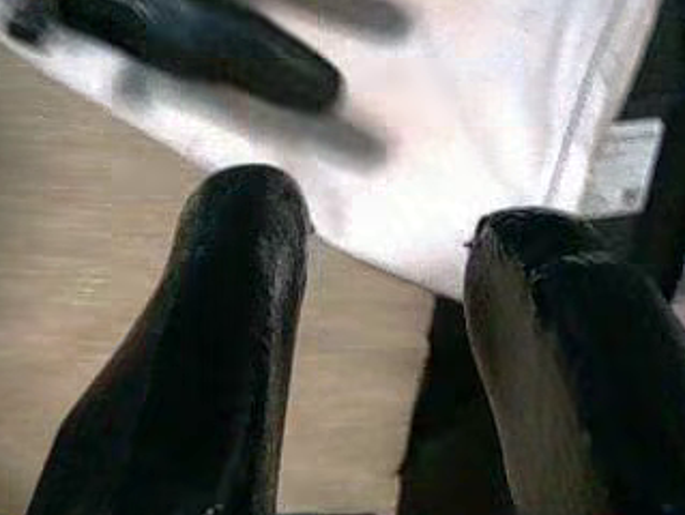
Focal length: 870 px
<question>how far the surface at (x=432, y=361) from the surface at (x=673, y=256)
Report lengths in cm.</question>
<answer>about 11.8 centimetres</answer>
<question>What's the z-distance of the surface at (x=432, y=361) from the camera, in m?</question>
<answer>about 0.405 metres</answer>
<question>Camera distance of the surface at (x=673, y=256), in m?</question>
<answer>about 0.395 metres</answer>
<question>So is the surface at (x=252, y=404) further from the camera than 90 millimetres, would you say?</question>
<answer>no</answer>
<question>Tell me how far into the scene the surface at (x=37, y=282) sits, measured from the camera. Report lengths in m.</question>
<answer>about 0.379 metres</answer>
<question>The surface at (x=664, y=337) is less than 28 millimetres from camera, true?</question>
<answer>no</answer>
